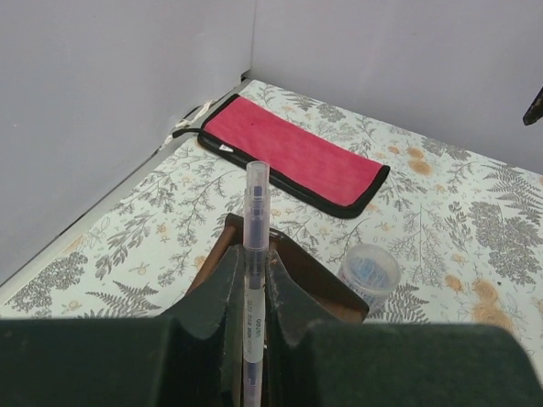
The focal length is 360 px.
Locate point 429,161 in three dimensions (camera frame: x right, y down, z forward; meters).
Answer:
(0.272, -0.072, 0.631)

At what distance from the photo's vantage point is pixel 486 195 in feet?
1.923

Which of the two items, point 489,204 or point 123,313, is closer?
point 123,313

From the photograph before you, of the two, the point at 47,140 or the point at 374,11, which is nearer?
the point at 47,140

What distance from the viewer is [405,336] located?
0.107 ft

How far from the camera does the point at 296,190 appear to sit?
0.515m

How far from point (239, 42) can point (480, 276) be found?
584 mm

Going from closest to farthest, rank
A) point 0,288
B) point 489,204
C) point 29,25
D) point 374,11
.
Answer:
point 29,25
point 0,288
point 489,204
point 374,11

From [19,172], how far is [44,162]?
30mm

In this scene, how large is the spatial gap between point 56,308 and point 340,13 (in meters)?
0.650

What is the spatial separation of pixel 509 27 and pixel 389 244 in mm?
416

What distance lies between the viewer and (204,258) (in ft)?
1.351

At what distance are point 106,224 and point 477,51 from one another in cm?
64.4

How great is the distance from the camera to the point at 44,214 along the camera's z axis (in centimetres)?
39.5

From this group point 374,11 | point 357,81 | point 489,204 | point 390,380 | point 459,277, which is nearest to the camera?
point 390,380

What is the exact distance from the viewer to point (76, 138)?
40.6cm

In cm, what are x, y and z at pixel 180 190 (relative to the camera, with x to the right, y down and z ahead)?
(-12.5, -1.8, 48.7)

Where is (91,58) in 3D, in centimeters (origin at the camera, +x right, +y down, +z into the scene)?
(-19.6, -15.8, 38.3)

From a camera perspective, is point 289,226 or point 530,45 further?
point 530,45

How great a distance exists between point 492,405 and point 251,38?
81.0cm

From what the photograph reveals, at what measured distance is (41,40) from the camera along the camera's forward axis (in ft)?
1.050

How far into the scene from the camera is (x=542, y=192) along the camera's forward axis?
61.8cm

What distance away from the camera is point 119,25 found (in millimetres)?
405
